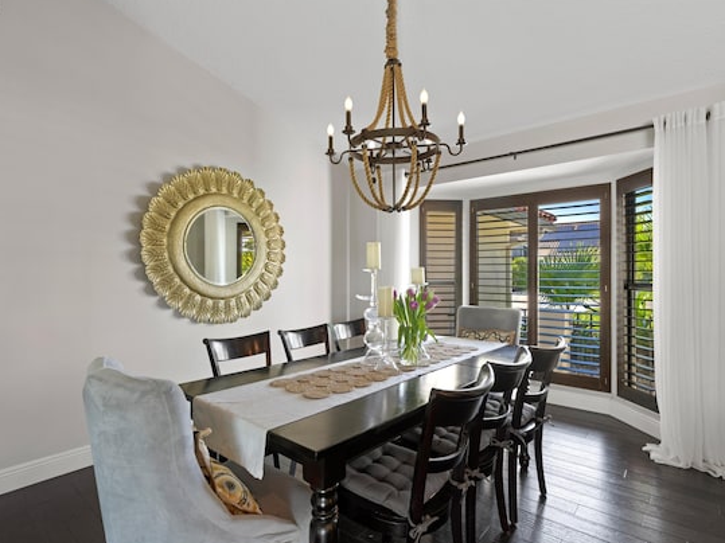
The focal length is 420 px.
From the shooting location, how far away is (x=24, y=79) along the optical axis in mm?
2487

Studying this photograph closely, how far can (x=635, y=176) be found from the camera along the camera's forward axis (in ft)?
11.3

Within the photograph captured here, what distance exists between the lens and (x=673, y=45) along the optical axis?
250 cm

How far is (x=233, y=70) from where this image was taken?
3.33m

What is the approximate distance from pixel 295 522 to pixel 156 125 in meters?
2.86

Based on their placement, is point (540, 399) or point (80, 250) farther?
point (80, 250)

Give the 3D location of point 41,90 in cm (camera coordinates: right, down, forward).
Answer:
(-199, -112, 255)

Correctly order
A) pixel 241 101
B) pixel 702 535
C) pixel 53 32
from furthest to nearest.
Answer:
pixel 241 101, pixel 53 32, pixel 702 535

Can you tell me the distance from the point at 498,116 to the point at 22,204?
11.3 feet

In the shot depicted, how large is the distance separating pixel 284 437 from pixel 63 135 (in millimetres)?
2531

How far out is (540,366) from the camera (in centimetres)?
215

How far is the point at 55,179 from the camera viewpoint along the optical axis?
2.61 meters

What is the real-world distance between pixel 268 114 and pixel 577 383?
12.5 feet

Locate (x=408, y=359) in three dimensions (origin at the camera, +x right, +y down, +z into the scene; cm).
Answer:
(25, 49, 230)

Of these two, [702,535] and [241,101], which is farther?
[241,101]

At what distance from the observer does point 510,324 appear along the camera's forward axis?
10.8ft

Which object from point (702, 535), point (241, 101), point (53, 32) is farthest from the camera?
point (241, 101)

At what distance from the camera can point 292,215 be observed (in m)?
4.05

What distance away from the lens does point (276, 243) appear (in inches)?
150

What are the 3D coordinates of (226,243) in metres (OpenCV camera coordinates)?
(-1.13, -0.23, 3.44)

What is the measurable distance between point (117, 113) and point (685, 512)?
4.20 meters

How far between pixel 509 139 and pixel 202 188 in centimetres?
265

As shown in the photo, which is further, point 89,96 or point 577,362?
point 577,362
